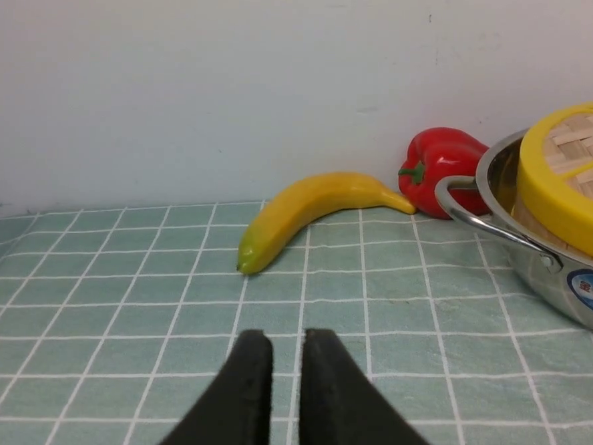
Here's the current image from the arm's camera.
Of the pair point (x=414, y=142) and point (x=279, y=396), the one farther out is point (x=414, y=142).
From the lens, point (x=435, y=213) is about 20 inches away.
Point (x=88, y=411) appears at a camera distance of 14 inches.
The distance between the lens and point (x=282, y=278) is 18 inches.
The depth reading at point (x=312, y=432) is 4 inches.
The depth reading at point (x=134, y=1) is 19 inches.
